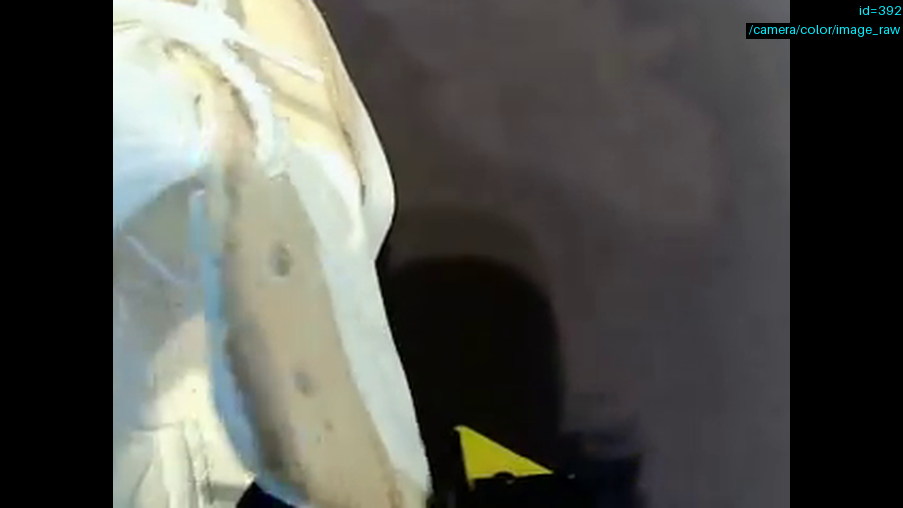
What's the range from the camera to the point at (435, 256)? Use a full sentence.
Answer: The point at (435, 256) appears at a camera distance of 148 mm.
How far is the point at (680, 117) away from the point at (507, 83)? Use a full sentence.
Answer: The segment joining the point at (680, 117) and the point at (507, 83) has a length of 70 mm.
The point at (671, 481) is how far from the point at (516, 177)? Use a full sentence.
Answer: The 3D distance between the point at (516, 177) and the point at (671, 481) comes to 128 mm.
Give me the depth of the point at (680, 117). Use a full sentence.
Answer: The point at (680, 117) lies at roughly 156 mm from the camera.
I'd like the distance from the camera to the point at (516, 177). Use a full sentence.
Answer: The estimated depth of the point at (516, 177) from the camera is 151 mm.
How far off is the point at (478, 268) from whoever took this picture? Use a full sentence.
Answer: The camera sees the point at (478, 268) at a depth of 148 mm.
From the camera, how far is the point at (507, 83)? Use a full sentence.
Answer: The distance from the camera to the point at (507, 83) is 155 mm.
